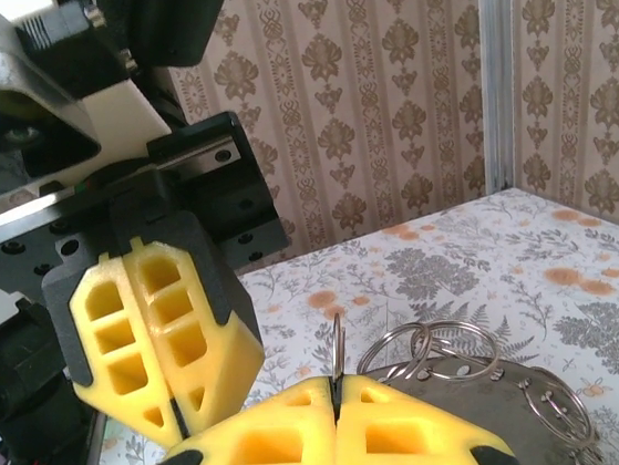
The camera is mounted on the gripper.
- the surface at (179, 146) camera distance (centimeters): 15.8
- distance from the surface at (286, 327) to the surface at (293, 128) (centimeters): 34.5
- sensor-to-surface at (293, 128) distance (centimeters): 72.8
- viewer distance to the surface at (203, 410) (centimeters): 12.4
